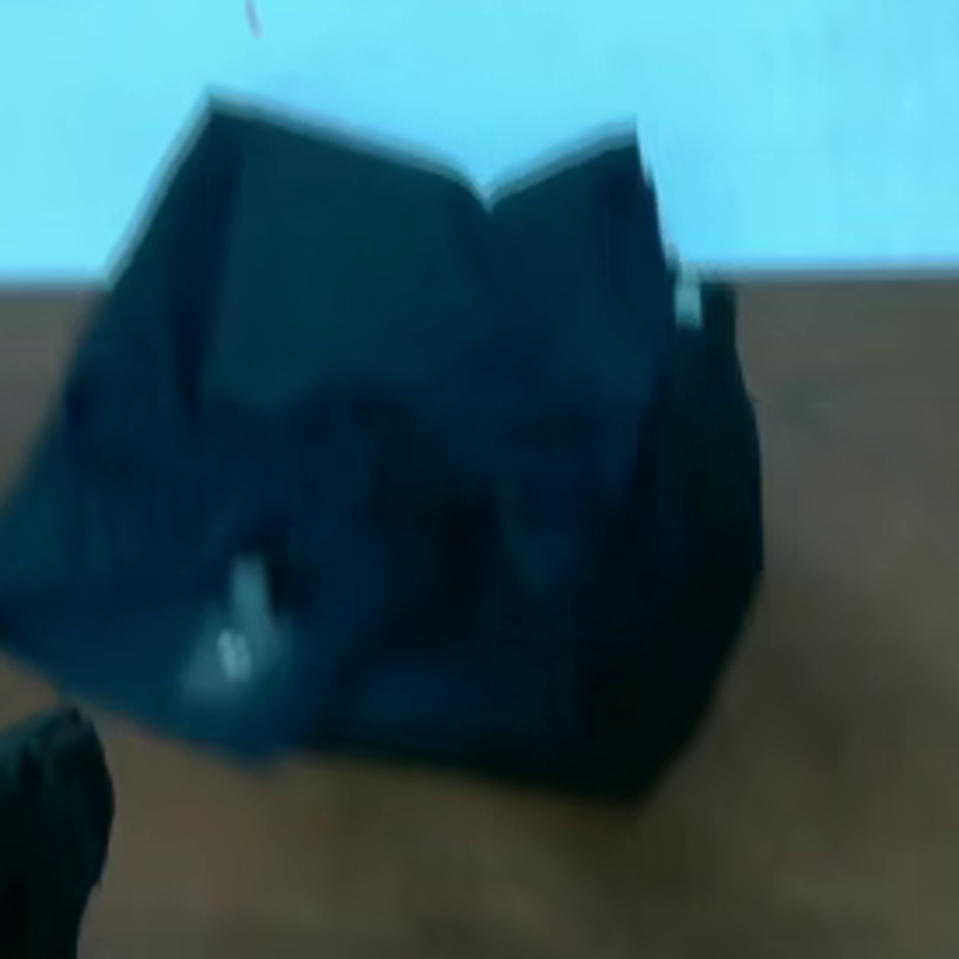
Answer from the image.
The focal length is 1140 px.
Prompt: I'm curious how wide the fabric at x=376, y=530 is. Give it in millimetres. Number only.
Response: 297

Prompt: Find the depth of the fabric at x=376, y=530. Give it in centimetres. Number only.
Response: 42.3

